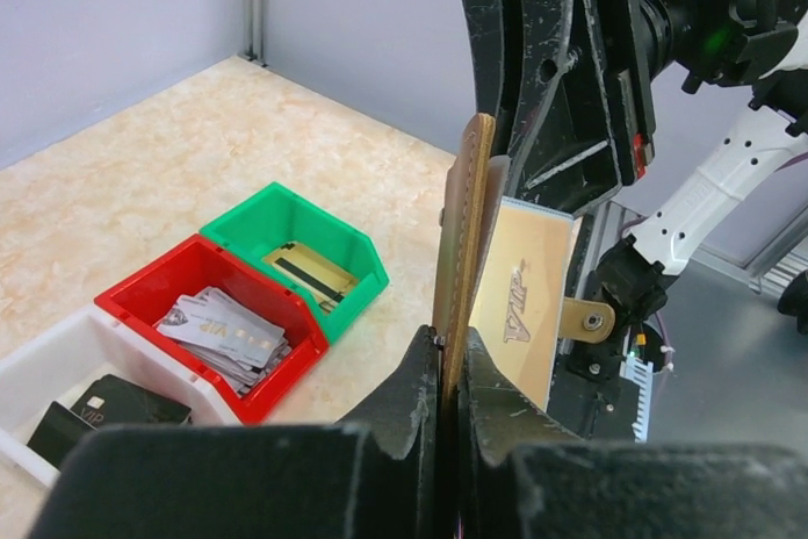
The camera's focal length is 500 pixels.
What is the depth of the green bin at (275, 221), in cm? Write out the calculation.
Physical size ≈ 18.4 cm
Edges: (244, 201), (367, 305)
Size in pixels = √((367 - 244)² + (305 - 201)²) = 161 px
Distance = focal length × physical size / size in pixels = 500 × 18.4 / 161 = 57.1 cm
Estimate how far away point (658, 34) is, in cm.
24.1
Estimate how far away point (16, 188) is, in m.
0.60
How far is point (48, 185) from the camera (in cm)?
61.5
